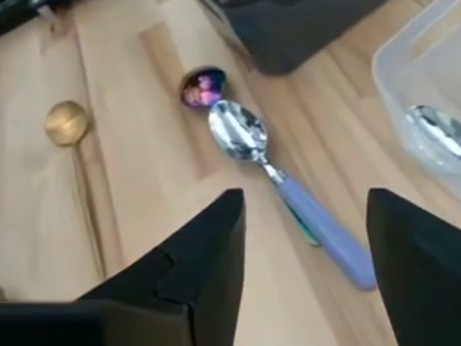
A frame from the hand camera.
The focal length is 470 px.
Q: whats the distance to the gold spoon handle @ (91,221) from the gripper fingers
Use a full sentence.
A: Right now, the gold spoon handle @ (91,221) is 296 millimeters from the gripper tips.
